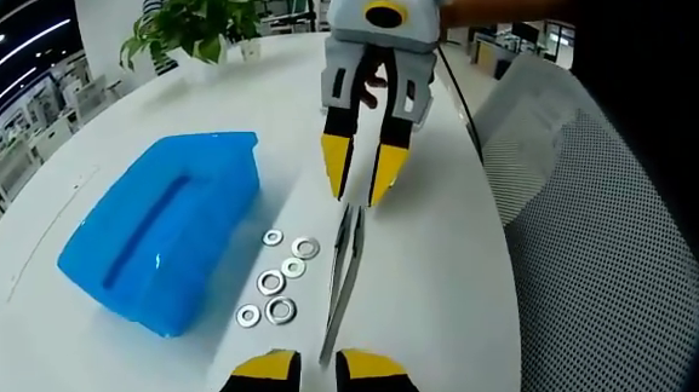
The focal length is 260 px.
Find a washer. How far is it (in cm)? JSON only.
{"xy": [278, 320], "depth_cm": 14.7}
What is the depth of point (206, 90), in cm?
49.4
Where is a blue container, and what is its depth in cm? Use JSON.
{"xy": [145, 252], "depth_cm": 18.5}
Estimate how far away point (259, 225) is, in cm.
19.9
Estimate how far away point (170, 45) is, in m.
0.393
